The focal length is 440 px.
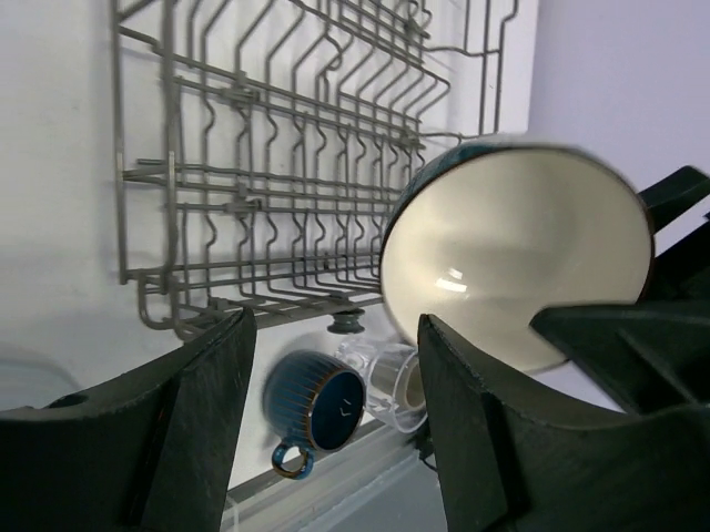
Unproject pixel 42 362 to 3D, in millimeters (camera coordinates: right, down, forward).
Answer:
(-184, 56, 254)

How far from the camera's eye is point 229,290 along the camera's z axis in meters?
0.344

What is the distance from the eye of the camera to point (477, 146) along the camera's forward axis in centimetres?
17.8

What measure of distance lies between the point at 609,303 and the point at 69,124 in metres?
0.299

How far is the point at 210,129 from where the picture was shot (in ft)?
1.037

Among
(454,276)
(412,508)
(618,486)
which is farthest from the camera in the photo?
(412,508)

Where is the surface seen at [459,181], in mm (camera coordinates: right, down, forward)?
(45, -37, 183)

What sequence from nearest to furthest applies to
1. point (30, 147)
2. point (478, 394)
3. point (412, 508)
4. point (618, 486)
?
point (618, 486) < point (478, 394) < point (30, 147) < point (412, 508)

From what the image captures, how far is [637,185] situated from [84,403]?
0.891 m

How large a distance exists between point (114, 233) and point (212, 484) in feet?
0.726

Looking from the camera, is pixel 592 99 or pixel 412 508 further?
pixel 592 99

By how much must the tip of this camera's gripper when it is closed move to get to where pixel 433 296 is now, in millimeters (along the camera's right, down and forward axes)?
(45, -4, 63)

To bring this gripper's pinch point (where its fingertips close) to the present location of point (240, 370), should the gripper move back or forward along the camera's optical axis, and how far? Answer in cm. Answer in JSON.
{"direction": "back", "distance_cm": 2.0}

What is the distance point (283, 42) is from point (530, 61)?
0.624 metres

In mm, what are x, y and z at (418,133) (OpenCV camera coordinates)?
(79, -164, 527)

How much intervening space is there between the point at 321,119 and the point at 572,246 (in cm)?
27.3

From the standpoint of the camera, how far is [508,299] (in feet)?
0.691

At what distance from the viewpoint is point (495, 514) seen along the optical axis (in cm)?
7.2

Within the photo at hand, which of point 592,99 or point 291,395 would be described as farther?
point 592,99

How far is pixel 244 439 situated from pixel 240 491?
49 mm

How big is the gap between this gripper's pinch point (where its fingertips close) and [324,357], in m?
0.259

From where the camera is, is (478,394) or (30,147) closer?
(478,394)

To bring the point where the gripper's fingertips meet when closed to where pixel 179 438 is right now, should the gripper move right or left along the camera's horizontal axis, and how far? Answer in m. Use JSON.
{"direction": "left", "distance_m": 0.029}

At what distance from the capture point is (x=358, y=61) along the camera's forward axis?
43.1 centimetres

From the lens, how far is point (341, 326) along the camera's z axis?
1.095 feet

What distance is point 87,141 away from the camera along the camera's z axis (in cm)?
25.8

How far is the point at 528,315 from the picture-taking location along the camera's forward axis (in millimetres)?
207
